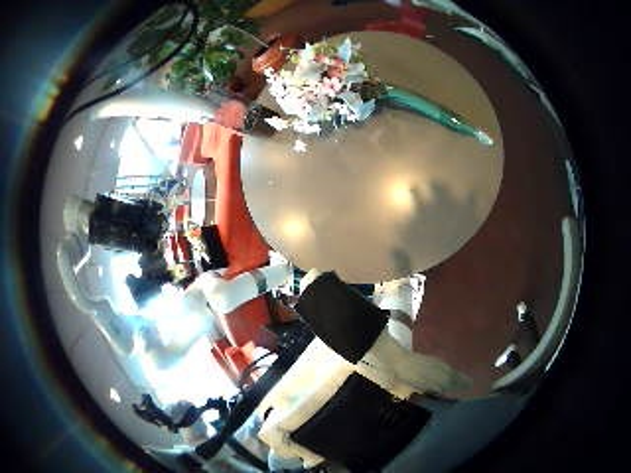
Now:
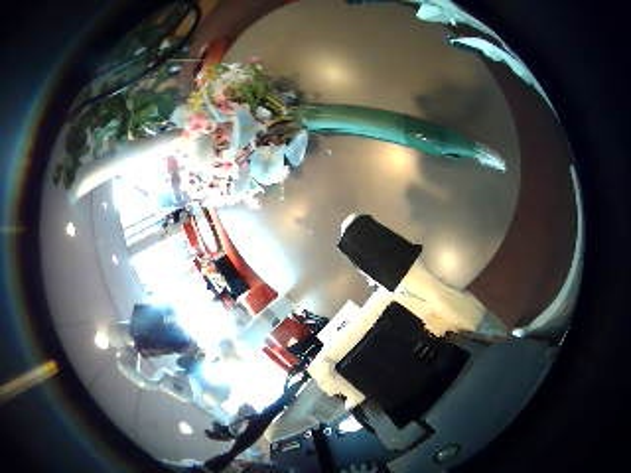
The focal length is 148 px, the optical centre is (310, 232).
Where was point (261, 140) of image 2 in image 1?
[352, 88]
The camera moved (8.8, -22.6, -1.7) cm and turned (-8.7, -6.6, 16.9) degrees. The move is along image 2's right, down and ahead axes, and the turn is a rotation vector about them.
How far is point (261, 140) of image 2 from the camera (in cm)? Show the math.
In image 1: (352, 88)
Lens distortion: too large to triangulate
Depth by eye: about 18.7 cm
